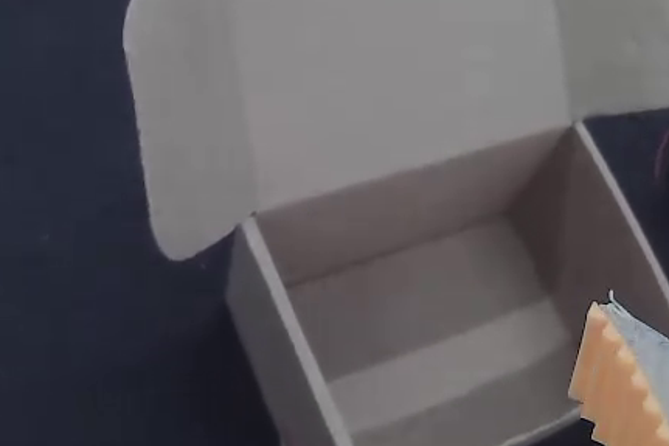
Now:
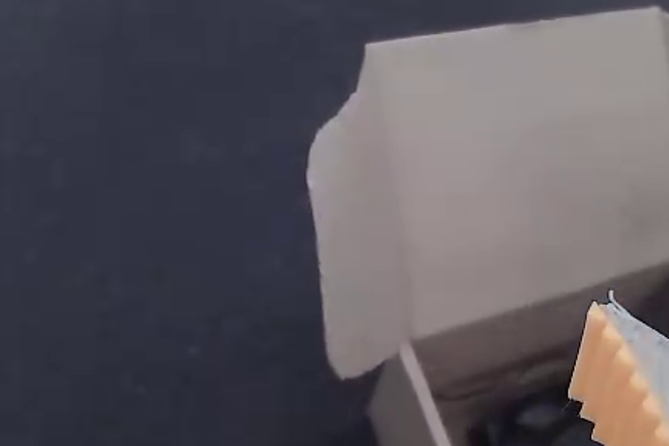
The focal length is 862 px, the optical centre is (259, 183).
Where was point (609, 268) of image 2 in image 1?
[476, 139]
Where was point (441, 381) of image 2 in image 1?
[293, 262]
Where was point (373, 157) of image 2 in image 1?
[202, 14]
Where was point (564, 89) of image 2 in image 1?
out of view
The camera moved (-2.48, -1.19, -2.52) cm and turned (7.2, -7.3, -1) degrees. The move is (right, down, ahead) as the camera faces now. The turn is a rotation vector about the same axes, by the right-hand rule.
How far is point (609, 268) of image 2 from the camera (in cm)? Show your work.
In image 1: (476, 139)
Lens distortion: too large to triangulate
Depth by eye ≈ 37.4 cm
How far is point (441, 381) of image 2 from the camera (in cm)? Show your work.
In image 1: (293, 262)
Lens distortion: too large to triangulate
Depth by eye ≈ 41.6 cm
